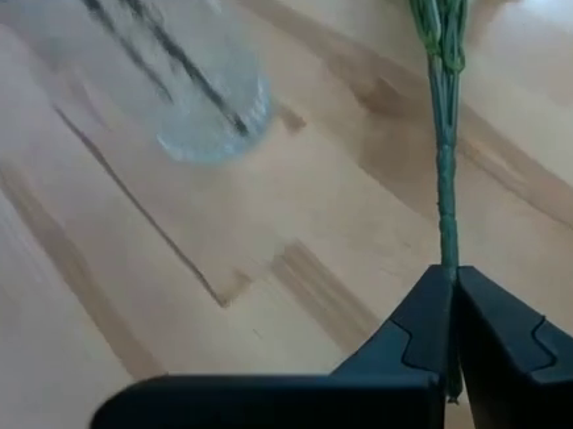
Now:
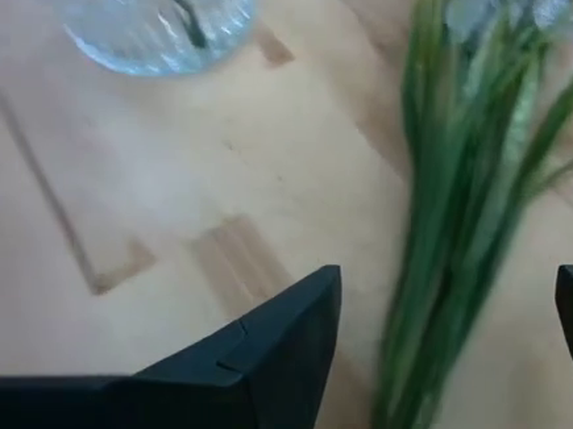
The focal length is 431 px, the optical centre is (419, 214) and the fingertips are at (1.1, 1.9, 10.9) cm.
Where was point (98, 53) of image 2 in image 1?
[180, 152]
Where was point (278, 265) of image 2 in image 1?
[328, 271]
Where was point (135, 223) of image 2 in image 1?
[232, 259]
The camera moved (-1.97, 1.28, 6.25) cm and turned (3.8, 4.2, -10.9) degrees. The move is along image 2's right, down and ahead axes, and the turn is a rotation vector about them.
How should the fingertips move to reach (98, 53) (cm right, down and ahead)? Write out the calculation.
In image 1: (180, 152)
Lens distortion: small
Without the rotation = (180, 152) rotated by (-3.8, -4.2, 10.9) degrees = (154, 130)
Shift in y = 130 - 53 = 77 px
Pixels from centre = 130 - 214 = -84 px
Depth = (focal length × move down - pixels from centre × move ahead) / shift = (431 × 1.28 - (-84) × 6.25) / 77 = (551.68 - (-525)) / 77 = 1076.68 / 77 = 14.0 cm
Right of the camera ≈ -10.6 cm
Down from the camera ≈ -5.3 cm
From the fingertips = (right, down, depth) - fingertips = (-10.6, -5.3, 14.0) - (1.1, 1.9, 10.9) = (-11.7, -7.2, 3.1) cm
Between the fingers? no
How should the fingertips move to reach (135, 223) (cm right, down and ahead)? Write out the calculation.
In image 1: (232, 259)
Lens distortion: small
Without the rotation = (232, 259) rotated by (-3.8, -4.2, 10.9) degrees = (184, 249)
Shift in x = 184 - 135 = 49 px
Pixels from centre = 184 - 419 = -235 px
Depth = (focal length × move right - pixels from centre × move ahead) / shift = (431 × (-1.97) - (-235) × 6.25) / 49 = (-849.07 - (-1468.75)) / 49 = 619.68 / 49 = 12.6 cm
Right of the camera = (x - centre x) × depth / focal length = (135 - 419) × 12.6 / 431 = -8.3 cm
Down from the camera = (y - centre y) × depth / focal length = (223 - 214) × 12.6 / 431 = 0.3 cm
From the fingertips = (right, down, depth) - fingertips = (-8.3, 0.3, 12.6) - (1.1, 1.9, 10.9) = (-9.4, -1.6, 1.7) cm
Between the fingers? no
